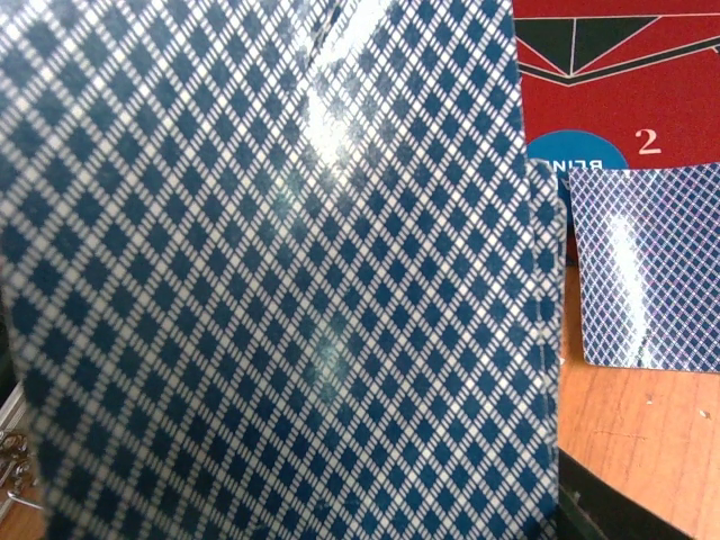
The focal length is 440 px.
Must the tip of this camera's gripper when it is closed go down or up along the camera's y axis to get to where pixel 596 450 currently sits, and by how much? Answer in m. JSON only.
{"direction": "down", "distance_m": 0.030}

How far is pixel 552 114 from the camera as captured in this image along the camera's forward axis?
213mm

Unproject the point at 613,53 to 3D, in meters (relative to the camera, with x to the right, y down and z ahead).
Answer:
(0.130, -0.110, 0.220)

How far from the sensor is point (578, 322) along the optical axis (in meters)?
0.177

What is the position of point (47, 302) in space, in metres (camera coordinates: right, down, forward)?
(-0.034, 0.003, 0.048)

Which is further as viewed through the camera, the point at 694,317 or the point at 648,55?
the point at 648,55

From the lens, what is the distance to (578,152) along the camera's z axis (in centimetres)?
19.9

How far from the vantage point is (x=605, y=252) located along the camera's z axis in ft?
0.584

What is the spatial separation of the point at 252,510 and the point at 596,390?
15.3 cm

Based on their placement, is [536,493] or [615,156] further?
[615,156]

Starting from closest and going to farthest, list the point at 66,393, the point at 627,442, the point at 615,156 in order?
the point at 66,393, the point at 627,442, the point at 615,156

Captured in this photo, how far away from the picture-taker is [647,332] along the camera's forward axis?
0.551ft

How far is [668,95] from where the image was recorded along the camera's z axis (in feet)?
0.674

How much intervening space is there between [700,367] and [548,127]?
12.1 centimetres

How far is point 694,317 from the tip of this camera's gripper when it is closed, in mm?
146

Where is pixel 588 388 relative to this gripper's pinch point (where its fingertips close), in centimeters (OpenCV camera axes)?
(8.7, 1.0, 7.1)

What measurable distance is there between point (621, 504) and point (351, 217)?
0.165 feet

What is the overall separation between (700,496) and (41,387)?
0.191 meters

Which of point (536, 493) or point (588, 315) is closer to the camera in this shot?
point (536, 493)

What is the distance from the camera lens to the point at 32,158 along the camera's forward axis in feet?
0.153

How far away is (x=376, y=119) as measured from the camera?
0.056m

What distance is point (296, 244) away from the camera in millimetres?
55

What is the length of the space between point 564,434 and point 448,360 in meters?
0.133

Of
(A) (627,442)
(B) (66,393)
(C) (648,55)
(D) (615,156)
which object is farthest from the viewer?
(C) (648,55)

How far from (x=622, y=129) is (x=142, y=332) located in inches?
8.84

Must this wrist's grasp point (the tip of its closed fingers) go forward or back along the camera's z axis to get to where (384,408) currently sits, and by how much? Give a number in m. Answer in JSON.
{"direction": "back", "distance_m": 0.037}

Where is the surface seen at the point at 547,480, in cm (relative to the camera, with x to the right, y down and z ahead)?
(2.7, 2.9, 6.1)
